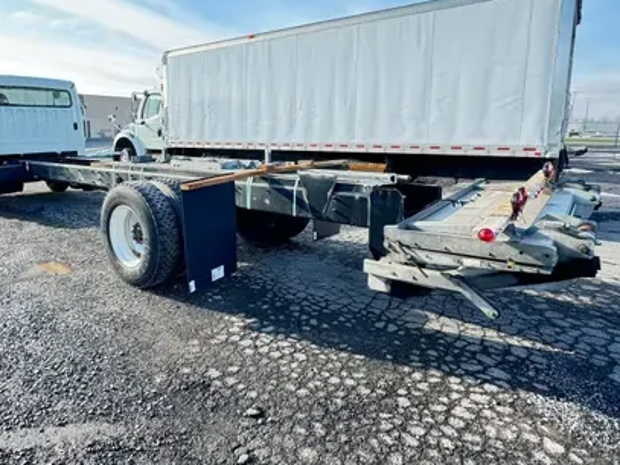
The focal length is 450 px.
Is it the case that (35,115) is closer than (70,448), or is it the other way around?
(70,448)

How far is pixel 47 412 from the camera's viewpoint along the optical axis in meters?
2.62

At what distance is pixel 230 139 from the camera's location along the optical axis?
10.0 metres

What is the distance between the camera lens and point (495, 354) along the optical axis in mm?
3682

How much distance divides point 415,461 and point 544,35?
6160 millimetres

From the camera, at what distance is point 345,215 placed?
4.09 meters

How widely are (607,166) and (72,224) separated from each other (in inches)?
823

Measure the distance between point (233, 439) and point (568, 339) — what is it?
2.91 m

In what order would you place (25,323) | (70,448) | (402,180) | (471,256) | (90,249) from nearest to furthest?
(70,448) → (471,256) → (25,323) → (402,180) → (90,249)

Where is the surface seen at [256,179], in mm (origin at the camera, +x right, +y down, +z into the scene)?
(-582, -580, 4744)

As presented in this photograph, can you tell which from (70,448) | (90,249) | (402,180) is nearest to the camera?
(70,448)

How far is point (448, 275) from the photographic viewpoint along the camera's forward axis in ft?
10.1

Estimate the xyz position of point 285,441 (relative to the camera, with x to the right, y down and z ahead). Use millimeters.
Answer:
(-146, 1135, 2563)

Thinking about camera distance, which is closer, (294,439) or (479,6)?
(294,439)

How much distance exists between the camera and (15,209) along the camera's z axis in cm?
848

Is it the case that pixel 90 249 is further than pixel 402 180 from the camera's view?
Yes

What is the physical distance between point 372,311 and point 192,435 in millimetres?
2178

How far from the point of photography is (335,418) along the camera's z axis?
2.79 m

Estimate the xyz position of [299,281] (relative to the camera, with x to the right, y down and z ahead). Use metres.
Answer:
(-0.13, 0.52, 5.00)

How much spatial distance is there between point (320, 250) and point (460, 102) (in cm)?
332

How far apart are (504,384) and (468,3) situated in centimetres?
577

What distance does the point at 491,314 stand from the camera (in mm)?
2821

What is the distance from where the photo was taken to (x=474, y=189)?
479 centimetres
